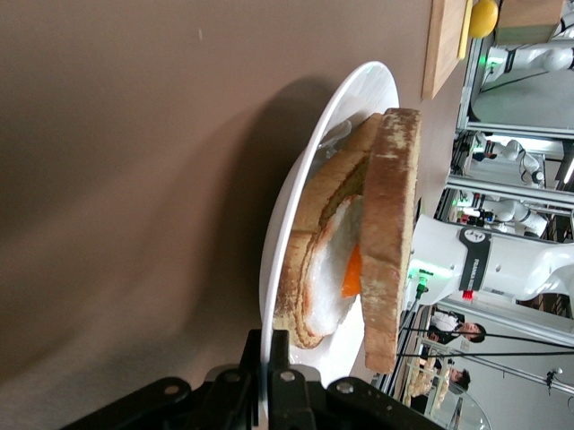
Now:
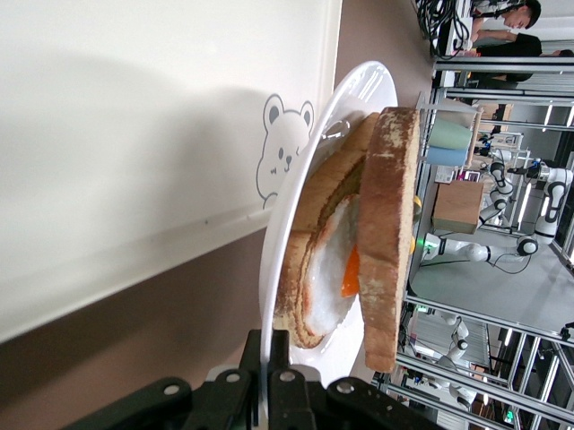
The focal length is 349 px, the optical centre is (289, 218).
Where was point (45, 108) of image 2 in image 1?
out of view
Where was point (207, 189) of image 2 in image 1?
out of view
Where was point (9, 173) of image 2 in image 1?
out of view
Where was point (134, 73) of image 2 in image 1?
out of view
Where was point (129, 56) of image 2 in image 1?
out of view
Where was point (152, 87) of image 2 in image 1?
out of view
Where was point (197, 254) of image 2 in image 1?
out of view
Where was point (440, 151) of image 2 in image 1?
out of view
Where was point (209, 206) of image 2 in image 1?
out of view
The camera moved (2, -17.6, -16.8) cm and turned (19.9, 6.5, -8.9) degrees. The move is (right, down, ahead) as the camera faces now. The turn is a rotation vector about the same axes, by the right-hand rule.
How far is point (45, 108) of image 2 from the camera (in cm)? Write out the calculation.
Match in image 1: out of view, so can't triangulate
Depth by eye ≈ 14.0 cm
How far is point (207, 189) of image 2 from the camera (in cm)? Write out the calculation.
Match in image 1: out of view, so can't triangulate
Depth by eye ≈ 23.8 cm
